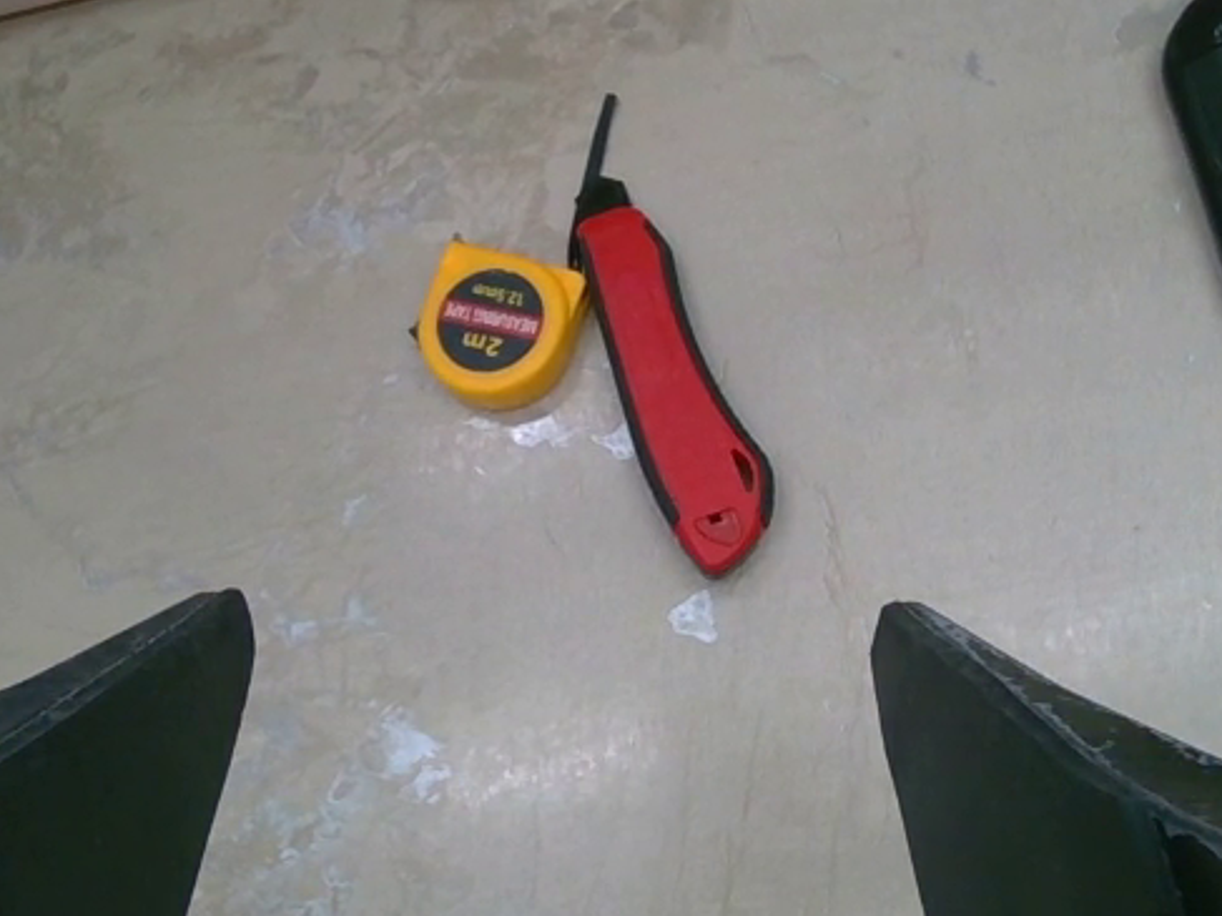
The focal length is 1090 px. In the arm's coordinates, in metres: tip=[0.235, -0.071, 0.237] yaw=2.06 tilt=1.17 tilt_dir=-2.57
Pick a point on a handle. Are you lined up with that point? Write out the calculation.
Handle: pixel (706, 465)
Going straight down, the gripper lands at: (715, 725)
Error right in the image ~ 0.002 m
Error up in the image ~ 0.084 m
Image right, in the arm's axes = (cos(yaw), sin(yaw)) = (cos(2.06), sin(2.06)) = (-0.470, 0.883)
Image up, in the arm's axes = (-sin(yaw), cos(yaw)) = (-0.883, -0.470)
Move = error right * image right + error up * image up = 0.002 * (-0.470, 0.883) + 0.084 * (-0.883, -0.470) = (-0.075, -0.038) m
Target = tip + move = (0.235, -0.071) + (-0.075, -0.038) = (0.160, -0.109) m
Distance to move = sqrt((-0.075)**2 + (-0.038)**2) = 0.084 m
Lined up (within 0.02 m)? 0.084 >= 0.02, so no
